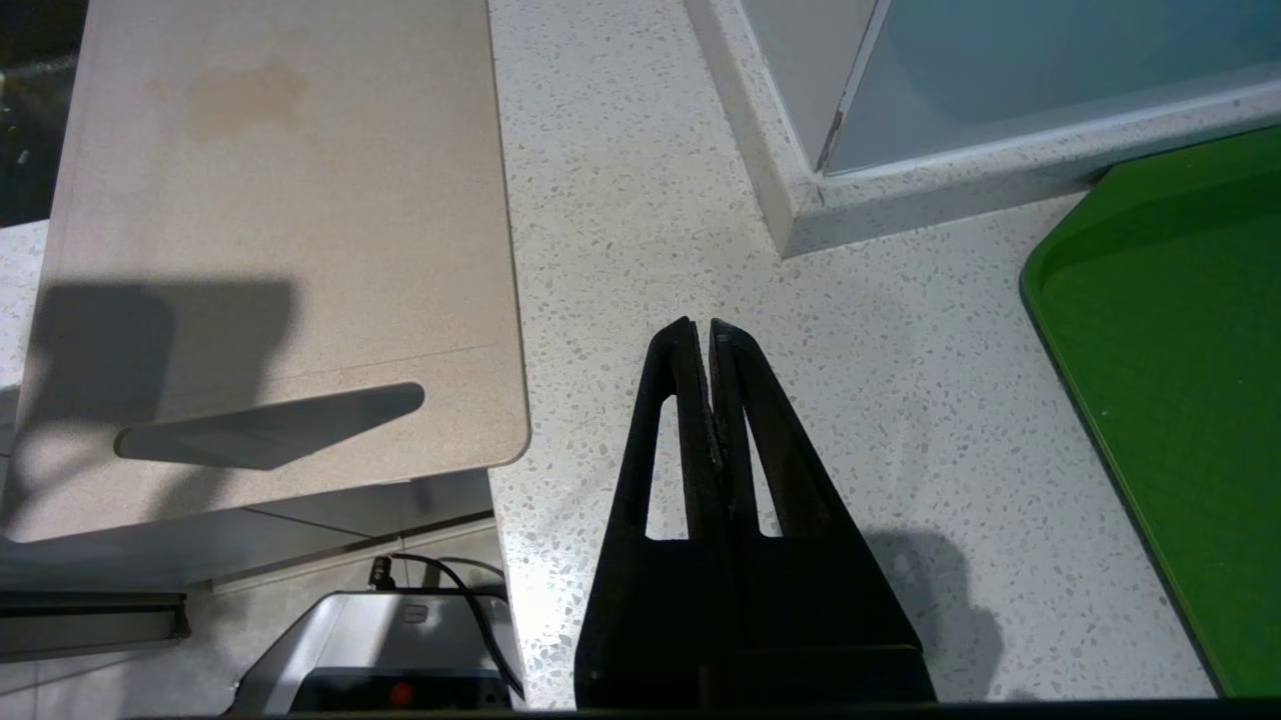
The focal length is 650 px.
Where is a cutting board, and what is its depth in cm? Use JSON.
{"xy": [281, 251], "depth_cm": 37.6}
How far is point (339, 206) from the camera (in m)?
0.39
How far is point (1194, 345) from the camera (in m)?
0.35
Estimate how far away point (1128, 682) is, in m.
0.30
